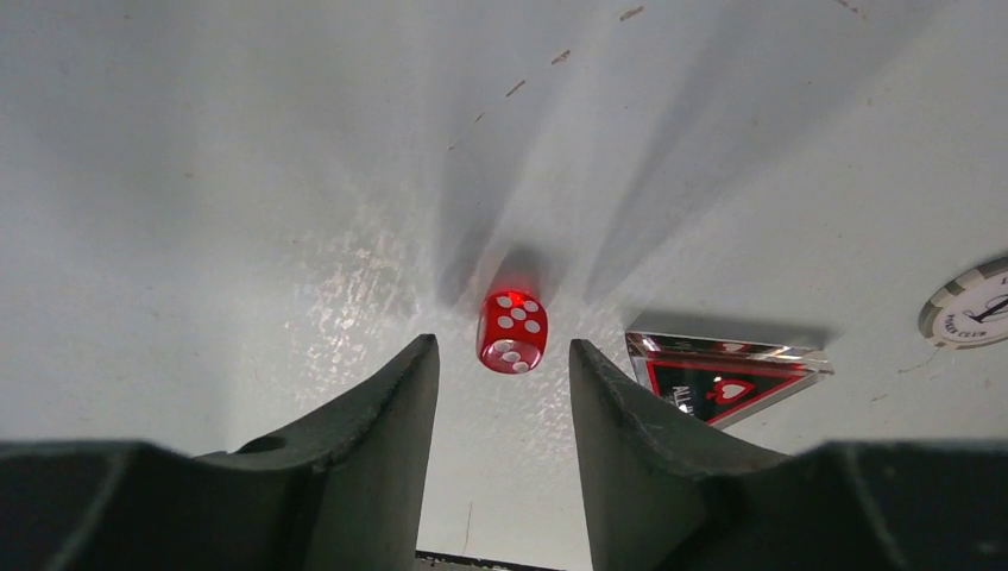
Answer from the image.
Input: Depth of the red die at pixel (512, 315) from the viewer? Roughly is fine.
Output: 14 cm, roughly.
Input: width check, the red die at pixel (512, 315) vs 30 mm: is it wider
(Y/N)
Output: N
